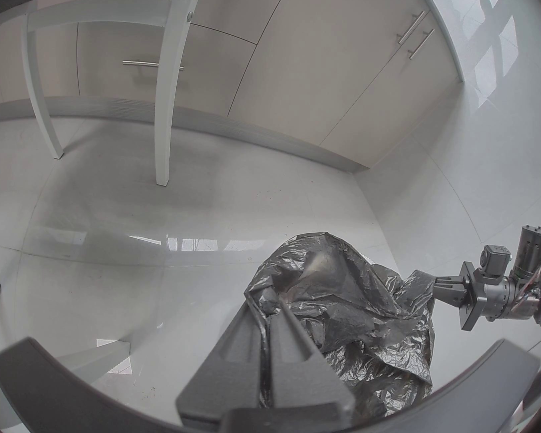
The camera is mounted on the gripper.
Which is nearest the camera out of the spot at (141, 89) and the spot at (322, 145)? The spot at (141, 89)
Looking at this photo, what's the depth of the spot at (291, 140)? Roughly 671 mm
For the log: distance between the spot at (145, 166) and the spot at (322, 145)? Roughly 633 mm
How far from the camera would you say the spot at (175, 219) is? Roughly 366 mm
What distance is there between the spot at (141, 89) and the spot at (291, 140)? Roughly 557 mm
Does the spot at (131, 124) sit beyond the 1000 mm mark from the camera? Nope
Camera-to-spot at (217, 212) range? Roughly 428 mm
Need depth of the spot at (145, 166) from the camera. Roughly 383 mm
